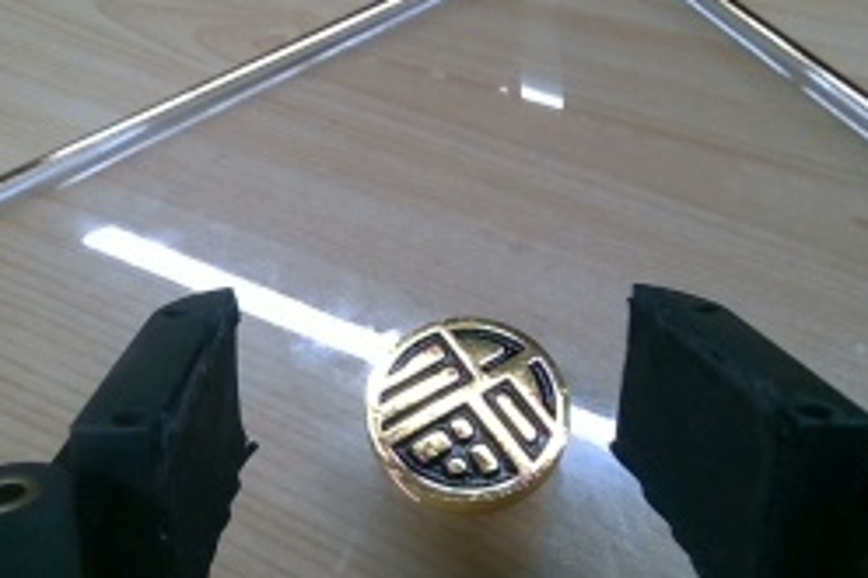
Measuring in pixels up from the bottom edge of the photo, is the round gold knob at (470, 408) at a lesser height than the lid at (61, 197)?
Answer:
yes
A helper must lay a rope straight from the camera to one object. Which requires the shortest rope, the round gold knob at (470, 408) or the lid at (61, 197)?
Answer:
the round gold knob
In standard image coordinates, is the x value of the lid at (61, 197) less than half the image width?
Answer:
yes
When swapping the lid at (61, 197) and the round gold knob at (470, 408), which object travels toward the right of the frame: the round gold knob at (470, 408) or the lid at (61, 197)?
Answer:
the lid
